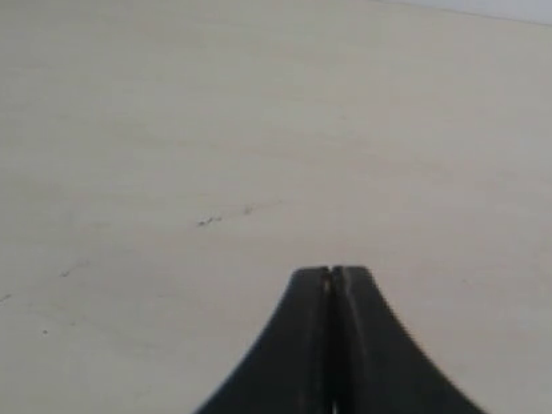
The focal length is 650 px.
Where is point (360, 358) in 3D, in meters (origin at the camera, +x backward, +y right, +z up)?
(-0.086, 0.011, -0.019)

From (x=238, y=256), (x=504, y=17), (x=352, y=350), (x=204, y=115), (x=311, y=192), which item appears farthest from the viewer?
(x=504, y=17)

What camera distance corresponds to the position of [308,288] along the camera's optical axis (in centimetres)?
10.7

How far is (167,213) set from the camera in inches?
14.97

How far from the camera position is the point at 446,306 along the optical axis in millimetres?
352

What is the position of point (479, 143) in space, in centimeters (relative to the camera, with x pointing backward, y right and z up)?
(-47.4, 15.0, 4.7)

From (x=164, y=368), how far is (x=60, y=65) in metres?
0.27

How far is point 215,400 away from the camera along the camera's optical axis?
0.08m

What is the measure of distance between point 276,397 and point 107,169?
34.2cm

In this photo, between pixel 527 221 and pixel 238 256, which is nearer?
pixel 238 256

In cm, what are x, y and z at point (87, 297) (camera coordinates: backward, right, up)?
(-33.1, -9.0, -4.3)

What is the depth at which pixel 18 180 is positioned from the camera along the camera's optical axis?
0.39 metres

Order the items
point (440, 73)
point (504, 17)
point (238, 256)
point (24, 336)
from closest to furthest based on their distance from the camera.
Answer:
point (24, 336), point (238, 256), point (440, 73), point (504, 17)

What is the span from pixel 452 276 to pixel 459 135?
148 millimetres

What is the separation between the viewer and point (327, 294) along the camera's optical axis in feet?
0.34

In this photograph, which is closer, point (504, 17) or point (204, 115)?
point (204, 115)

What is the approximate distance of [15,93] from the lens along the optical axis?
0.45 metres

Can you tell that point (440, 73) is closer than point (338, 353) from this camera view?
No

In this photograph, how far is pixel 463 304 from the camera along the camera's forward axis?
355mm

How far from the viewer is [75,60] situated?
48.9cm

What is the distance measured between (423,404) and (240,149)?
1.200 ft

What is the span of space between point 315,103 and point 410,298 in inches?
7.42

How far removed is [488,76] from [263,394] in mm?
528
